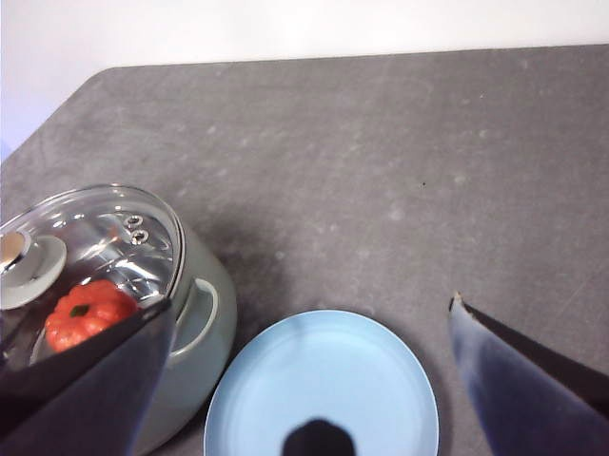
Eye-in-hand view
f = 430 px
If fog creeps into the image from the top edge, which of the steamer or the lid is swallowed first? the lid
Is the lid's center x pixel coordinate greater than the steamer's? no
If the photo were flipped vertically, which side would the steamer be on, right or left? left
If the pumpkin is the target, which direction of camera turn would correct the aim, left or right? left
